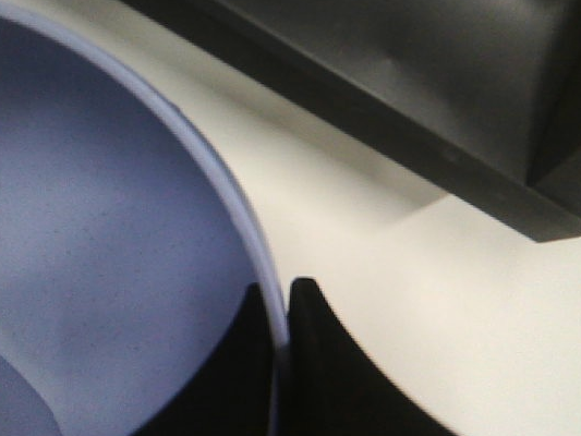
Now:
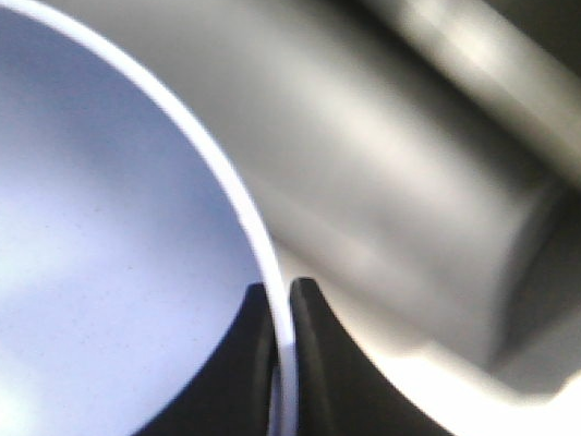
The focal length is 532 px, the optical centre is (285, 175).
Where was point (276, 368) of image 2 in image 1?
on the gripper
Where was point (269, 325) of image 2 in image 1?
on the gripper
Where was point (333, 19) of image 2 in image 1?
out of view
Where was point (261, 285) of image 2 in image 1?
on the gripper
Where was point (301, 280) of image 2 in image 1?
on the gripper
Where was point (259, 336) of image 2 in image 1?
on the gripper
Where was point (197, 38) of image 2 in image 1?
out of view
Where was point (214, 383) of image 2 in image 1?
on the gripper
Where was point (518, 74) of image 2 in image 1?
out of view
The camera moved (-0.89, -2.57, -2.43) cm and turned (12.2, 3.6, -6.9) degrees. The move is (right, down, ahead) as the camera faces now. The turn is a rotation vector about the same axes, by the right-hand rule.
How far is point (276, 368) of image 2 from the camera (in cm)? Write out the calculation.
In image 1: it moves with the camera, so can't triangulate
Depth ~ 9.3 cm
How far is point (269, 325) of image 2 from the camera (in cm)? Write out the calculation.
In image 1: it moves with the camera, so can't triangulate
Depth ~ 9.3 cm
